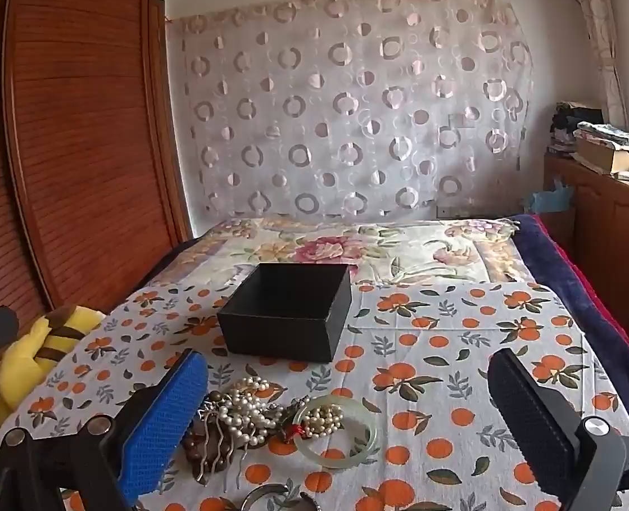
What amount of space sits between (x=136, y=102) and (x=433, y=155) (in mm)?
1688

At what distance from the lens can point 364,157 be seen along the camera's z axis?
6.898ft

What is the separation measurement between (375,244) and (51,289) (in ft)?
3.698

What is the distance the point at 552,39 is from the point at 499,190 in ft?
3.735

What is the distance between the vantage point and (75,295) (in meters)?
0.894

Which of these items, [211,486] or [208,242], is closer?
[211,486]

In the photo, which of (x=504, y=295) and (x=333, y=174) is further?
(x=333, y=174)

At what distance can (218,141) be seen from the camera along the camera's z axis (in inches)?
87.71

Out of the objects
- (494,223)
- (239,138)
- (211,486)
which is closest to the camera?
(211,486)

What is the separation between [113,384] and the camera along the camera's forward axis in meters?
0.350

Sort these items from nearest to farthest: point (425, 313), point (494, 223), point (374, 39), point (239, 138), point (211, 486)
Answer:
point (211, 486) → point (425, 313) → point (494, 223) → point (374, 39) → point (239, 138)

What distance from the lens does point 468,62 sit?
171.3cm

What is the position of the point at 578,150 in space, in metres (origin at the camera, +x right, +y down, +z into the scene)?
(1.465, -0.598, 1.464)

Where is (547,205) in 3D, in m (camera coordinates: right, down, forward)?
(1.245, -0.275, 1.552)

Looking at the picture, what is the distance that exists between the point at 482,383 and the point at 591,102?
7.756 ft

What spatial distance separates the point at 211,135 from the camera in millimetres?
2217

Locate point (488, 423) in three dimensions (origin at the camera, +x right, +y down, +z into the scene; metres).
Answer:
(0.148, 0.147, 0.248)

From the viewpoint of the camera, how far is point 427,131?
1961mm

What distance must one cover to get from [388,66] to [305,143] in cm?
72.0

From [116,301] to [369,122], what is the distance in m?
1.699

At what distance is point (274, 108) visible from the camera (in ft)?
6.815

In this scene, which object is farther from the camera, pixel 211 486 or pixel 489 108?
pixel 489 108

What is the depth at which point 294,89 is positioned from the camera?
6.587 feet
